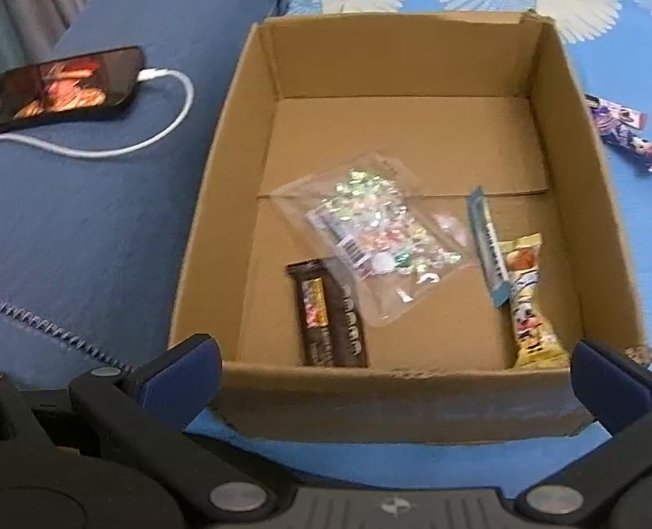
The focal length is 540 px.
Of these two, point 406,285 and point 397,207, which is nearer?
point 406,285

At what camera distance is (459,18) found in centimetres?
43.0

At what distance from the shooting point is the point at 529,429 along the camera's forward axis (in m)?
0.34

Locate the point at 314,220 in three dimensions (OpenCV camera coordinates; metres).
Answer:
(-0.010, -0.035, 0.433)

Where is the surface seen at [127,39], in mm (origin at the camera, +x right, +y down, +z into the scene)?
(-184, -195, 432)

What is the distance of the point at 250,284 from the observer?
0.42 m

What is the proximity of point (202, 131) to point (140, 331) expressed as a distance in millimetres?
169

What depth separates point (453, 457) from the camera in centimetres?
36.1

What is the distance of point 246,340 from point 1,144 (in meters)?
0.25

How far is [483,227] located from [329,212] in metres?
0.12

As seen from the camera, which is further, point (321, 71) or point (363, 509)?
point (321, 71)

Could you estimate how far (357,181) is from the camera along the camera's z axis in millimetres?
452

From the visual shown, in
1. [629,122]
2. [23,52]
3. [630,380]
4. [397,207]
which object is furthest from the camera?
[23,52]

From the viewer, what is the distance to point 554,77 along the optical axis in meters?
0.41

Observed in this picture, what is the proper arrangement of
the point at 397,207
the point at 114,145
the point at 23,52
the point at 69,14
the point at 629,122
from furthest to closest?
the point at 69,14
the point at 23,52
the point at 629,122
the point at 397,207
the point at 114,145

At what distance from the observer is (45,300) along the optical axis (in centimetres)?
31.3

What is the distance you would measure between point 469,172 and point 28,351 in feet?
1.23

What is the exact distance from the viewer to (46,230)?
13.09 inches

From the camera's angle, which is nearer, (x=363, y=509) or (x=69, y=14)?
(x=363, y=509)

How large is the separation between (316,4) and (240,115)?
0.34 metres

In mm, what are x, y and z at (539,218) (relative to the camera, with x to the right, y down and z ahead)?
(175, -36, 418)

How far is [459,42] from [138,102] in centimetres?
28.6

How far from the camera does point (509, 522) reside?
56 millimetres
